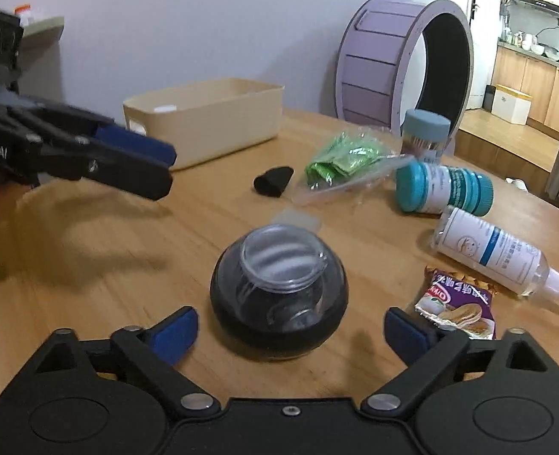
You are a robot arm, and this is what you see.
From the purple wheel @ (x=402, y=70) to the spot at (x=294, y=46) it is 416 millimetres.
Relative to the camera, the purple wheel @ (x=402, y=70) sits at a depth of 927 millimetres.
Looking through the camera, the cream bin @ (x=214, y=117) is about 330 millimetres away.
From the lens, the spot at (x=378, y=27) is about 961 millimetres away.
The estimated depth of the spot at (x=253, y=46) from the camera is 975 millimetres.
From where the picture was taken, the spot at (x=295, y=122) is about 495 millimetres away.
Along the camera's viewing axis, the spot at (x=294, y=46) is 1074 millimetres out.
